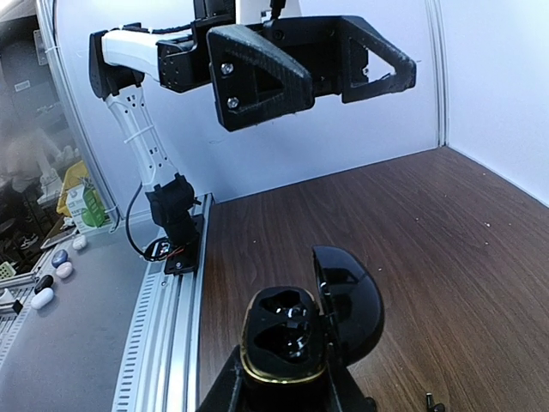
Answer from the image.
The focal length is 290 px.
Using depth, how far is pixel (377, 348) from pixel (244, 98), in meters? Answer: approx 0.316 meters
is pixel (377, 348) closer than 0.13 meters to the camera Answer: No.
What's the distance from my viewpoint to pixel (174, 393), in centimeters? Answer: Approximately 30.1 centimeters.
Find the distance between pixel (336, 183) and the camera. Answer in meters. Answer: Looks like 0.697 meters.
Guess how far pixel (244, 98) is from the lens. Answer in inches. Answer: I'd estimate 6.4 inches.
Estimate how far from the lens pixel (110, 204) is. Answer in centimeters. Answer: That's 73.1 centimeters.
